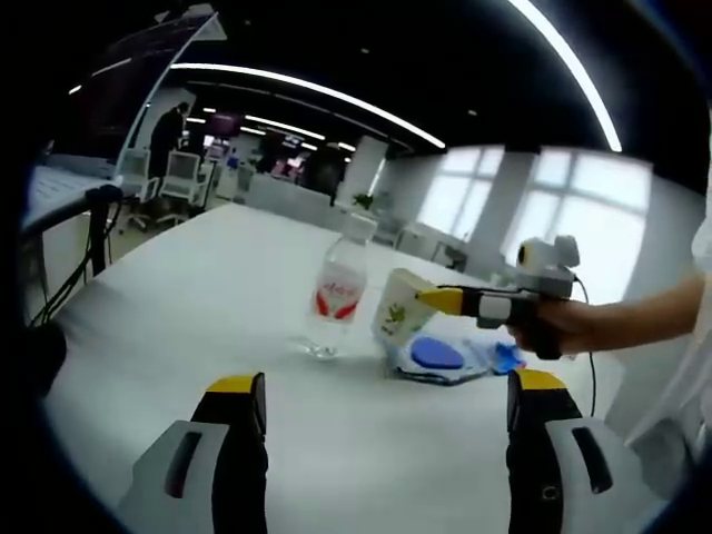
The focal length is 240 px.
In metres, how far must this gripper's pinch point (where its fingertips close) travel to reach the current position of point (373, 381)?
0.17

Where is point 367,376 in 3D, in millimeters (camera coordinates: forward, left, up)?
(280, 16, -129)

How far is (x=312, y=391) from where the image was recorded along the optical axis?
0.22 meters

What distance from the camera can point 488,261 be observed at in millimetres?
1659

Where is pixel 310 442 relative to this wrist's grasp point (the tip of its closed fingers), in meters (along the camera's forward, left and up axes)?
(0.038, 0.059, -0.096)

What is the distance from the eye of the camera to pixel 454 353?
15.42 inches

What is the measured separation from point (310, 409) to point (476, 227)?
11.560ft

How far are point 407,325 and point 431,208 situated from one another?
4410 millimetres

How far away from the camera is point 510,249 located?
266.3 cm

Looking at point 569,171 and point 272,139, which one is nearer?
point 569,171

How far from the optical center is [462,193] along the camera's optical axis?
3.70 m

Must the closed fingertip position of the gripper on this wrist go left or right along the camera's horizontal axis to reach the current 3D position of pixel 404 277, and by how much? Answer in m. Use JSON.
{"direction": "right", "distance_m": 0.030}

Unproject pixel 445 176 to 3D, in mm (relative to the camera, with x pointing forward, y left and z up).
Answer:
(4195, -1260, 1906)

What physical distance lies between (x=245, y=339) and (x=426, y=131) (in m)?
4.75

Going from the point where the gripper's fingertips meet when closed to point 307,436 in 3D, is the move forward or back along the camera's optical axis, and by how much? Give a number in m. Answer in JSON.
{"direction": "forward", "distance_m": 0.043}

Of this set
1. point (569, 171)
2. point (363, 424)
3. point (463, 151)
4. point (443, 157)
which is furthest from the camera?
point (443, 157)

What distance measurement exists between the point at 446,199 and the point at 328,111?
10.452 ft

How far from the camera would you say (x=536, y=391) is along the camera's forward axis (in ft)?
0.25

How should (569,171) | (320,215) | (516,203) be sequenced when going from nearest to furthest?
1. (320,215)
2. (569,171)
3. (516,203)

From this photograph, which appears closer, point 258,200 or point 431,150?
point 258,200

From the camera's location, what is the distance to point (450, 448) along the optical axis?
0.654 feet

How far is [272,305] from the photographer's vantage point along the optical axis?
0.34 metres

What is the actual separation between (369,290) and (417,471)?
0.43 metres

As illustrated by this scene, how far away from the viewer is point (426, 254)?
3.56 metres

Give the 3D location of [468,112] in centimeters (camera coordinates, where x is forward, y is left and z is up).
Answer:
(239.7, -115.0, 210.6)

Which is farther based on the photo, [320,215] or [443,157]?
[443,157]

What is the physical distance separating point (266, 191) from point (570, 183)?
3.02 metres
